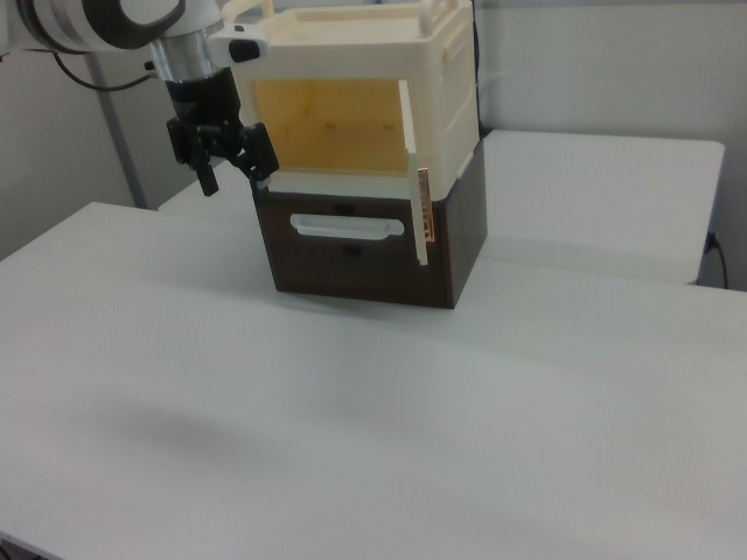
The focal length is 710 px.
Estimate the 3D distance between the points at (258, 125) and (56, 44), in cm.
22.2
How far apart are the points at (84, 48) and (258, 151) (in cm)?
20.9
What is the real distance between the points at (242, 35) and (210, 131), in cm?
12.3
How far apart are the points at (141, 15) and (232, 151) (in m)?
0.20
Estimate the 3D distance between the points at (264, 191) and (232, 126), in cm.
8.7
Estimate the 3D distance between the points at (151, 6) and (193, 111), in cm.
14.2
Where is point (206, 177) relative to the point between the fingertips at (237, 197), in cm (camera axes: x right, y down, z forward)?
-4.2, -2.6, 0.7
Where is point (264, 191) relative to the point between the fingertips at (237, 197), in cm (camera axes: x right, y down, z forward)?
4.1, -0.2, -4.3
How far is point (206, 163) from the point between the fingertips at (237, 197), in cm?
6.0
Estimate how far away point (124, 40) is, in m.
0.68
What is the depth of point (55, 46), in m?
0.71
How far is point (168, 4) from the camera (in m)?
0.69
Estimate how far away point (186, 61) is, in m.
0.76
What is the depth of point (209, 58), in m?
0.77
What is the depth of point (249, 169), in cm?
83.9
